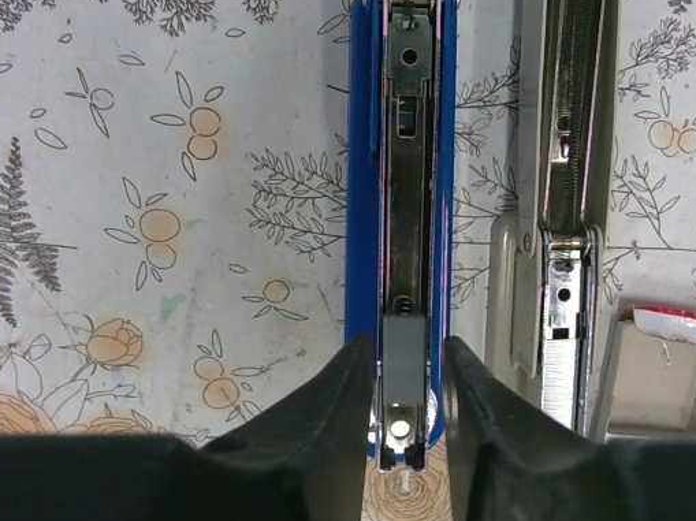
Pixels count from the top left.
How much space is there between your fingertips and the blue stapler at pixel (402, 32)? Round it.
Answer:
It measures 9 cm.
